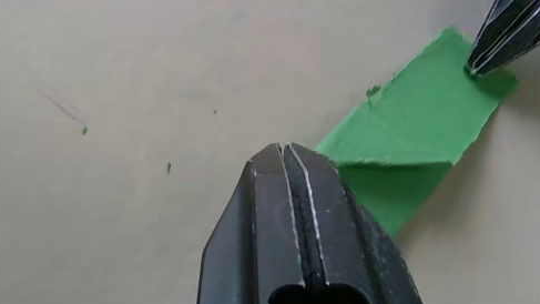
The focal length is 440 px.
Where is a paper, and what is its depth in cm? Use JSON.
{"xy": [394, 149], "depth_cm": 14.1}
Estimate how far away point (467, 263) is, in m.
0.132
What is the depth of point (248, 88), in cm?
14.8
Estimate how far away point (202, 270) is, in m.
0.066
